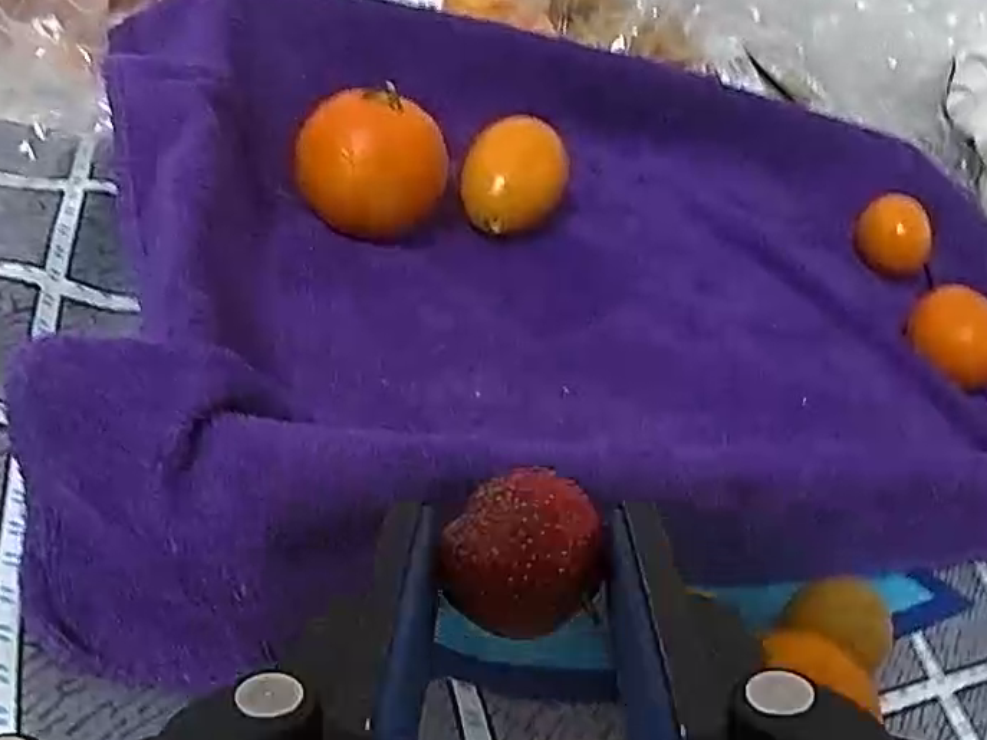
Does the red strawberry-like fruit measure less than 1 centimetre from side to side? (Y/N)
N
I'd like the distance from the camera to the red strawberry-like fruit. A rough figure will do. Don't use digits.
eleven centimetres
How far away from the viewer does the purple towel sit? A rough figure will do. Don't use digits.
twenty-six centimetres
